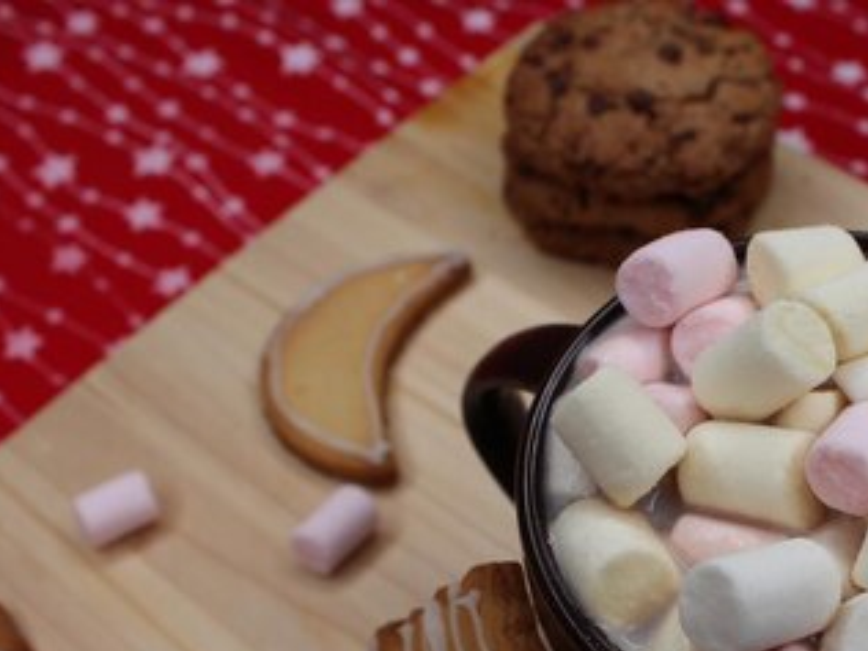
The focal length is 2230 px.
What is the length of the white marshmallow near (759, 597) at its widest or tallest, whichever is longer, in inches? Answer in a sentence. Along its longest axis, the white marshmallow near (759, 597) measures 0.8 inches.
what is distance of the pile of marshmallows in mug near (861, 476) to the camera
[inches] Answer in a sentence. From the look of it, the pile of marshmallows in mug near (861, 476) is 12.3 inches from the camera.
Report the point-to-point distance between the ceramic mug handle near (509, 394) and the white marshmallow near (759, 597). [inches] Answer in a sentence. The distance from the ceramic mug handle near (509, 394) to the white marshmallow near (759, 597) is 3.8 inches.
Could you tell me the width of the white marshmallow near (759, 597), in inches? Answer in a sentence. To grasp the white marshmallow near (759, 597), the gripper must open about 0.5 inches.
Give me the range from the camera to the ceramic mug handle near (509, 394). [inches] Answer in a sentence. The camera sees the ceramic mug handle near (509, 394) at a depth of 14.9 inches.
